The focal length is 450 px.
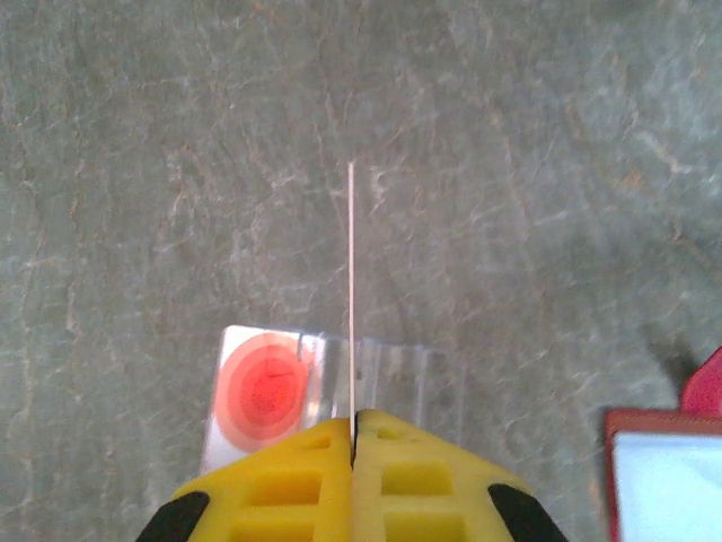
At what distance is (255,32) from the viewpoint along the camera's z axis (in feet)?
1.136

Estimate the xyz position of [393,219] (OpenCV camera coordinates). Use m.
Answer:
(0.025, -0.036, 0.301)

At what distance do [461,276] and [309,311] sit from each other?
103 mm

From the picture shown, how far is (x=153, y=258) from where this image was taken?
32.3 centimetres

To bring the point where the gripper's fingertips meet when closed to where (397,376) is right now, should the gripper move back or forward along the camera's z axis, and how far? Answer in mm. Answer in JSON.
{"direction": "forward", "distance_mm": 185}

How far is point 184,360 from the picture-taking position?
0.999ft

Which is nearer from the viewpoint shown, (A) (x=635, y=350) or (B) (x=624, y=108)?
(A) (x=635, y=350)

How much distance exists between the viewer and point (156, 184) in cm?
33.4

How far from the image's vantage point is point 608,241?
27.7cm

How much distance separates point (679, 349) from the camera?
0.260m

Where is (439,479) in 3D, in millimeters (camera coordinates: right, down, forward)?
(13, 33, 71)

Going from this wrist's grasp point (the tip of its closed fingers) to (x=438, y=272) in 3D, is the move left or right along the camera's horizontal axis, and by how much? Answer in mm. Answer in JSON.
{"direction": "right", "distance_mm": 53}

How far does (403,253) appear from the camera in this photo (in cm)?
29.6

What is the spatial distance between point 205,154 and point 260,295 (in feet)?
0.386

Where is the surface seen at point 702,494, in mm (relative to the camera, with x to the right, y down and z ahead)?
(188, 120, 239)

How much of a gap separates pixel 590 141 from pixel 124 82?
13.98 inches

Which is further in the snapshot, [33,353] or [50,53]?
[50,53]

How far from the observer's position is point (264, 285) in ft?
1.004

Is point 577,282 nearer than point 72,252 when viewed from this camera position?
Yes

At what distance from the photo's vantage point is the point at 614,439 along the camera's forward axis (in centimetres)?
25.1

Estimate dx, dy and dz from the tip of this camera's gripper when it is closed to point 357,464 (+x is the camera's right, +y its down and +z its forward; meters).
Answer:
(-0.001, -0.005, -0.025)

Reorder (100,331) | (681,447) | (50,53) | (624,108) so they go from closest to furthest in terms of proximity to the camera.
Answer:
(681,447), (624,108), (100,331), (50,53)

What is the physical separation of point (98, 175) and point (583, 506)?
1.322 feet

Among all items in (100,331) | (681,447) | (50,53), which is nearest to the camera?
(681,447)

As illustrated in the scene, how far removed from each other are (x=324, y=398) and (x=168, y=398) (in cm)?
14.1

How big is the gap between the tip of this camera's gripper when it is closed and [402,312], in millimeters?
197

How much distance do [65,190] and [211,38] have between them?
0.544 feet
